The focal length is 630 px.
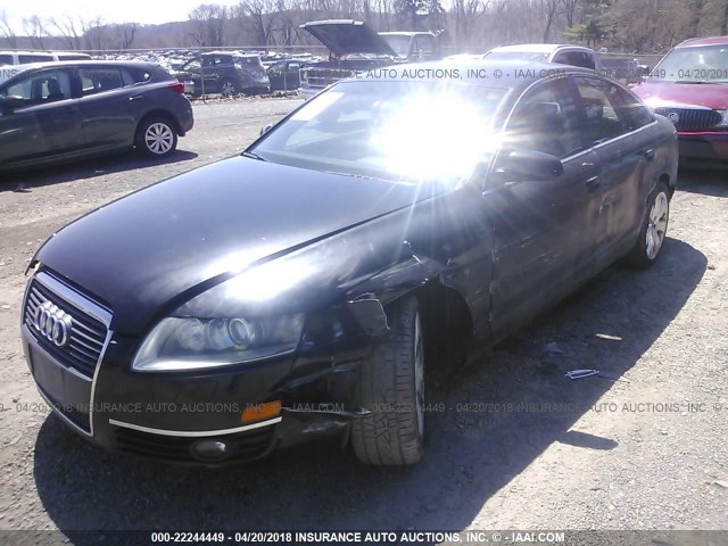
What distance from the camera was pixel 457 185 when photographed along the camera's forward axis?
3.04m

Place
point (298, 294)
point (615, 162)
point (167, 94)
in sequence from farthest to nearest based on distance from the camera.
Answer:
point (167, 94), point (615, 162), point (298, 294)

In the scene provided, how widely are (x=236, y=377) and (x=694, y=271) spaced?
4.28m

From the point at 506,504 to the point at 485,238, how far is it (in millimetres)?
1200

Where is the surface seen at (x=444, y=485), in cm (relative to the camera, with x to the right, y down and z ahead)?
(34, 89, 265)

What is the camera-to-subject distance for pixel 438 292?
2.88m

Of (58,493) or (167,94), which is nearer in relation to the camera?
(58,493)

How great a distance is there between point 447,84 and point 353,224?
1.51 meters

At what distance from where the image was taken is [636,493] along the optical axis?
8.53 feet

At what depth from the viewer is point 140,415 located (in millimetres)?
2205

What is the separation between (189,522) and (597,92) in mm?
3787

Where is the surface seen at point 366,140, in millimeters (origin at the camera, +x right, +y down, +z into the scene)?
(16, -755, 3596)

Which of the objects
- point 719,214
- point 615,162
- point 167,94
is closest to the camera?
point 615,162

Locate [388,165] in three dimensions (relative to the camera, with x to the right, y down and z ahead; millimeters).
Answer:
(128, -562, 3301)

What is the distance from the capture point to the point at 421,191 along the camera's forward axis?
2.99 meters

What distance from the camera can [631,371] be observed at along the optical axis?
3.58m

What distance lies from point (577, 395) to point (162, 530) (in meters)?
2.15

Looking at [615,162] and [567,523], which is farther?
[615,162]

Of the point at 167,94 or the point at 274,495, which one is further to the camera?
the point at 167,94

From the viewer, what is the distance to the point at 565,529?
2.42m

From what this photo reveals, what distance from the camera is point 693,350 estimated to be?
12.5 feet

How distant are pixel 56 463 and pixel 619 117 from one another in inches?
165

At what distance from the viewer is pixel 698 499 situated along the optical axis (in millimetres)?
2574
